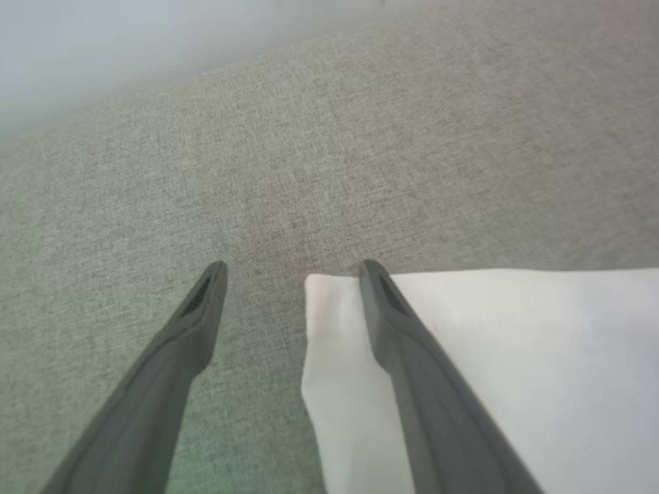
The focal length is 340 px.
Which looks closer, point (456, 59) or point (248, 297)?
point (248, 297)

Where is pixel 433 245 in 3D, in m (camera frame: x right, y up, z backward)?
(0.034, 0.000, -0.113)

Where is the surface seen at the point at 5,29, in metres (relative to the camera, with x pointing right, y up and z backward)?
(-0.224, 0.154, -0.201)

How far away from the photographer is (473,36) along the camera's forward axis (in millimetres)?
150

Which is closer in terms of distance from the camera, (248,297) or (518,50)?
(248,297)

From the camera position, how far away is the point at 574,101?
13.2cm

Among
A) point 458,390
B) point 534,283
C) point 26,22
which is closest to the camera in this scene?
point 458,390

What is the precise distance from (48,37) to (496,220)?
31.4 centimetres

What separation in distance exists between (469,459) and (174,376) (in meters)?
0.059

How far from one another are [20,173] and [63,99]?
7.05 inches

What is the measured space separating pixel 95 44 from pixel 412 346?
1.024 ft

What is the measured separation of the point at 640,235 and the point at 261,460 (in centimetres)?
13.4

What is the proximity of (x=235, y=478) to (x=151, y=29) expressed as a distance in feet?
1.000

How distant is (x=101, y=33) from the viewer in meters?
0.231

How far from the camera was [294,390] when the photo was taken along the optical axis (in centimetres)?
9.6

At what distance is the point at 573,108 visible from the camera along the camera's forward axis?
0.428 ft

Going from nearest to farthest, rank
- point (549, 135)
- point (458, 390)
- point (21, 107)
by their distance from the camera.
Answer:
point (458, 390) < point (549, 135) < point (21, 107)

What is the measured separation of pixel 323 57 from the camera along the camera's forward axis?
153 millimetres

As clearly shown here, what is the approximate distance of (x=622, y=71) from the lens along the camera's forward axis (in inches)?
5.34

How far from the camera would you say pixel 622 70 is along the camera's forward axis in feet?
0.446

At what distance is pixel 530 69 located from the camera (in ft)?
0.459

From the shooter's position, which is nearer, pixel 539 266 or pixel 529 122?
pixel 539 266

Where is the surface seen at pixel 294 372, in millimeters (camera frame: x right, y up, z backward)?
(-10, -38, -98)
